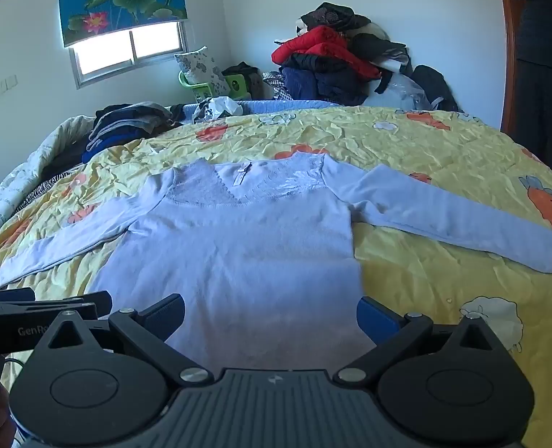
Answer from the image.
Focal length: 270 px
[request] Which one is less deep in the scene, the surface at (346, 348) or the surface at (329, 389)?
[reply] Closer: the surface at (329, 389)
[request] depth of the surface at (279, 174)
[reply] Its depth is about 41.3 centimeters.
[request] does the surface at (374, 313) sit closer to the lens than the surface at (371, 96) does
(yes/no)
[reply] Yes.
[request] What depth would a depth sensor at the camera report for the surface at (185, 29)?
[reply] Approximately 198.4 centimeters.
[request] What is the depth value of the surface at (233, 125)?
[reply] It's roughly 70.4 centimeters from the lens.
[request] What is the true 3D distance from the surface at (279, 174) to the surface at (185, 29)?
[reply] About 255.3 centimeters apart.
